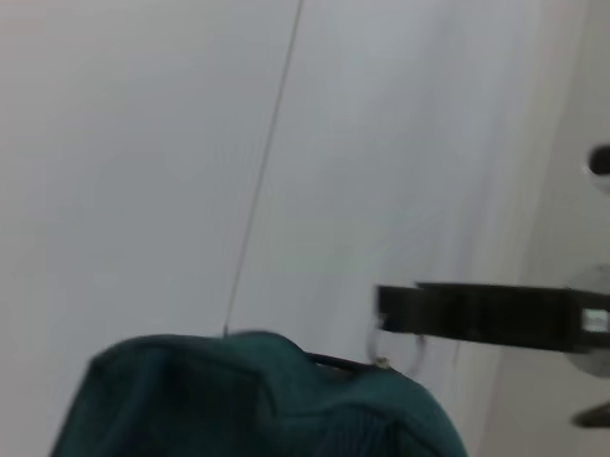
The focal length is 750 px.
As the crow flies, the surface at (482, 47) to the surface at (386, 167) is 29cm.
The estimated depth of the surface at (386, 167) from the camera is 87cm.
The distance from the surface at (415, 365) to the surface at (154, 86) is 70cm.
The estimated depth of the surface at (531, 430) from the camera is 149cm.
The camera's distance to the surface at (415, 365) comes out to 110cm.
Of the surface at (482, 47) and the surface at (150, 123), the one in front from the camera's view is the surface at (150, 123).
